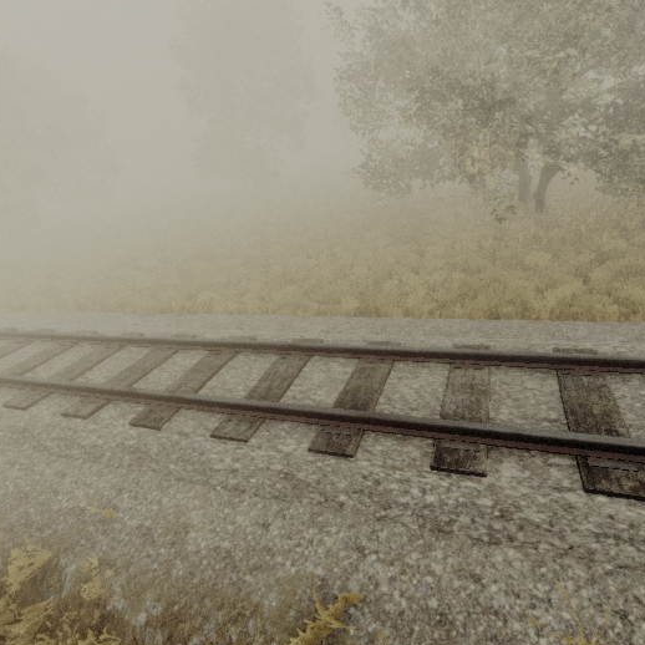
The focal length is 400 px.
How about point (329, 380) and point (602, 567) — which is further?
point (329, 380)

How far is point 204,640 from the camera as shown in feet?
11.8

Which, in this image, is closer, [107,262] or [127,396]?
[127,396]

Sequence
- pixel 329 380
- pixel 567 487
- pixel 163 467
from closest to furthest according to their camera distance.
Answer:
pixel 567 487 < pixel 163 467 < pixel 329 380

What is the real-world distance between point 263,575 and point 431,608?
1.47 meters

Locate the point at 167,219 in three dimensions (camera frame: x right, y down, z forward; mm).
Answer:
(-10317, -6971, 27140)

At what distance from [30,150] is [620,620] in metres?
34.7

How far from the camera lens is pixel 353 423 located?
193 inches

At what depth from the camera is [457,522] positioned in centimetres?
369

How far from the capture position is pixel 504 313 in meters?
7.59

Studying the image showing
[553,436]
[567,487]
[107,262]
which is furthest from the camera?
[107,262]

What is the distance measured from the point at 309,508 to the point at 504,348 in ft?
12.0

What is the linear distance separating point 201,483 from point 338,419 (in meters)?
1.73

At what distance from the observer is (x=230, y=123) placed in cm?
3046

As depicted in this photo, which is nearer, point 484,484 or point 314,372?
point 484,484

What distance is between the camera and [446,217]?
1447 centimetres

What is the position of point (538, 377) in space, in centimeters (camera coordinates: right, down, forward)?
(286, 72, 512)

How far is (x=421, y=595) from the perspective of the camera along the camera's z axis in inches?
129

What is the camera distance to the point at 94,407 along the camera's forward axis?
639 centimetres

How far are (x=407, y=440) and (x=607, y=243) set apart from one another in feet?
27.8

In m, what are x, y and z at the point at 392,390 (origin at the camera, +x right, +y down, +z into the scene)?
(0.98, 0.91, 5.47)
